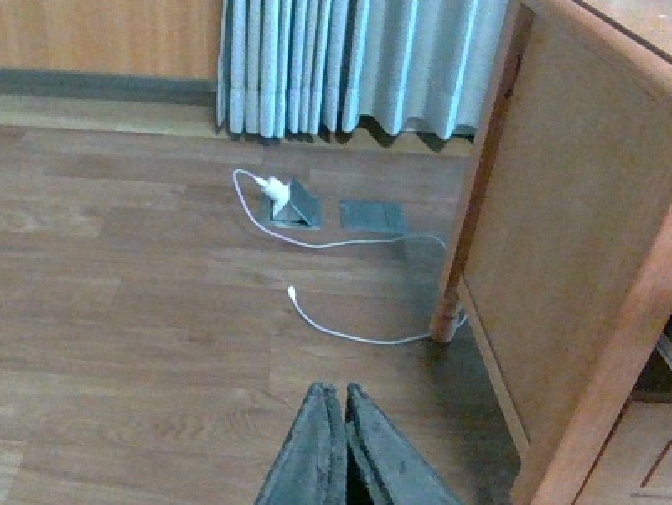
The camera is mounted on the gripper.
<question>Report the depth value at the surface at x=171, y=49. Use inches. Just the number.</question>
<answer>61.6</answer>
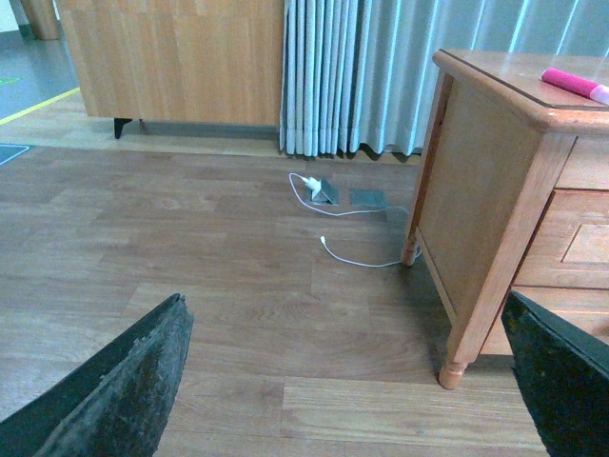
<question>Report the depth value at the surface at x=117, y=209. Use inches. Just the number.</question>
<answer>46.8</answer>
